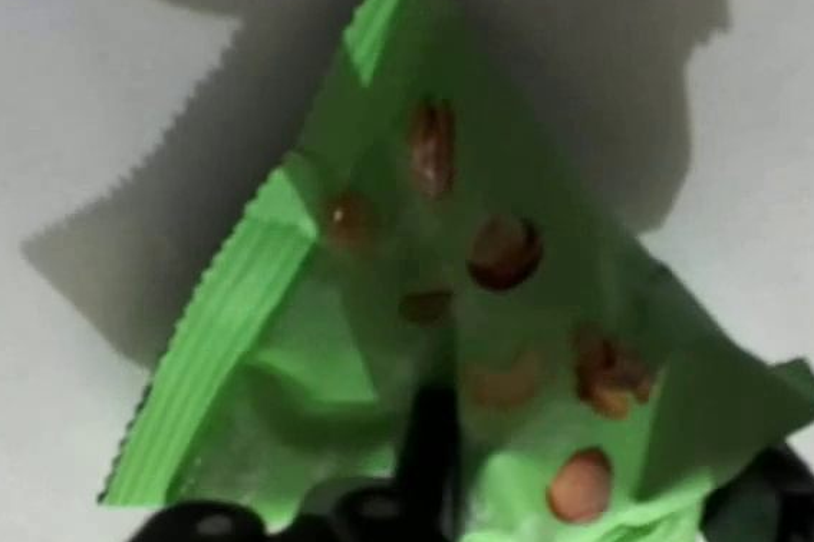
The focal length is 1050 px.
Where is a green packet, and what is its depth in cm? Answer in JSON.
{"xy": [427, 258], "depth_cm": 14.1}
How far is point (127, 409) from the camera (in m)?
0.174
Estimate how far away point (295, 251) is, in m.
0.141
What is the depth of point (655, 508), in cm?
13.9
